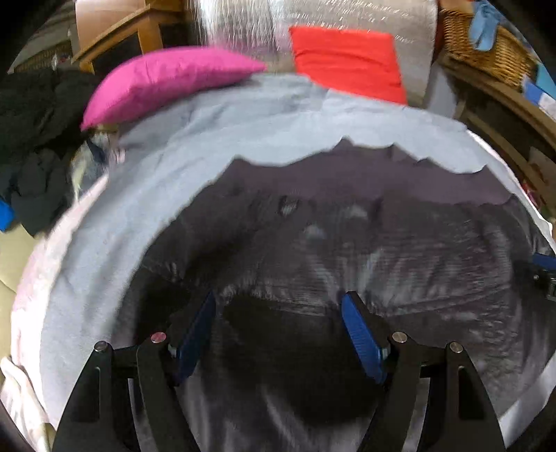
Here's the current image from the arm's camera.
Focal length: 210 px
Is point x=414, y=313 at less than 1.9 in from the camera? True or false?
False

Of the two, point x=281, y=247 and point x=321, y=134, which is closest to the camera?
Point x=281, y=247

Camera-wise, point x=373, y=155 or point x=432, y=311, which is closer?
Point x=432, y=311

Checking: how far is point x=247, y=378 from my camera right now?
4.2 in

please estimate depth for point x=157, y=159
12.9 in

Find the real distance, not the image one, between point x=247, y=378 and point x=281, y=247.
3.9 in

